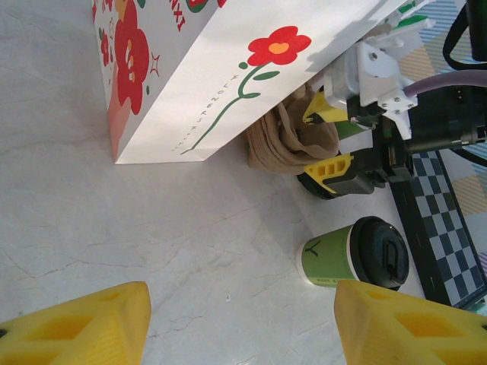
Relative to the jaws, the side-to-side position of the black lid is 14.9 centimetres to the right.
Moving straight along its axis, the tool tip reaches the level of the black lid after 18.3 centimetres.
